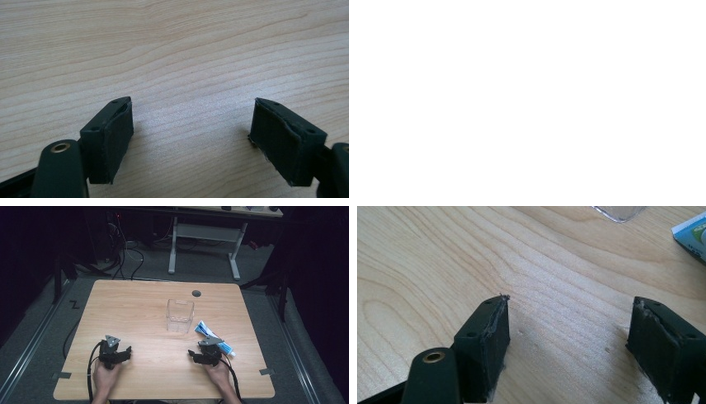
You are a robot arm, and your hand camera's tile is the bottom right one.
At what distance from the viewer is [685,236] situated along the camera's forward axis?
0.124 m

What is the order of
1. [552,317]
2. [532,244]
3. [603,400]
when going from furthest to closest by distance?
[532,244], [552,317], [603,400]

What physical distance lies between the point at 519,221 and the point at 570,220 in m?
0.033

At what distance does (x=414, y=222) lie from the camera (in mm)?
154

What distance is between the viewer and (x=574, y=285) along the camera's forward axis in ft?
0.400

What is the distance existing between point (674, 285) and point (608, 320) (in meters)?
0.043

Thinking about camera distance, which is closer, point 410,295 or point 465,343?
point 465,343

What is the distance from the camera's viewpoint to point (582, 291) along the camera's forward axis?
4.71 inches

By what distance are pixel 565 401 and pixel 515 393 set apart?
0.069 feet

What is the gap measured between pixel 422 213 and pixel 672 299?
0.162 m

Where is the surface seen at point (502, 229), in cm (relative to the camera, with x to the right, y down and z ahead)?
(-1.8, -4.7, 14.6)

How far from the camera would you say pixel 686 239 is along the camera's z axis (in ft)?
0.406

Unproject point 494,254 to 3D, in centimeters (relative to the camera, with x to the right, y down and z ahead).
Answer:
(-2.1, -2.9, 13.6)

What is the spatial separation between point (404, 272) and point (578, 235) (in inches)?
4.01

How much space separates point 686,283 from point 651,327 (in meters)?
0.063

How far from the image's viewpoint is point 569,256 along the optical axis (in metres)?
0.132

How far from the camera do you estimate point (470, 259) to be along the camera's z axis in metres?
0.136

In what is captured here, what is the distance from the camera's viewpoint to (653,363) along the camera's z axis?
0.242 ft

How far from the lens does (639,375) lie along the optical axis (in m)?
0.097

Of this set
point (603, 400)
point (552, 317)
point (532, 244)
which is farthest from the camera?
point (532, 244)

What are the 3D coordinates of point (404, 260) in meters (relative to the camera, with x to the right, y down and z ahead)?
(-0.072, -0.025, 0.139)

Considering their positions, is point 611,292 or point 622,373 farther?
point 611,292

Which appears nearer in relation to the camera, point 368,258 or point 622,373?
point 622,373
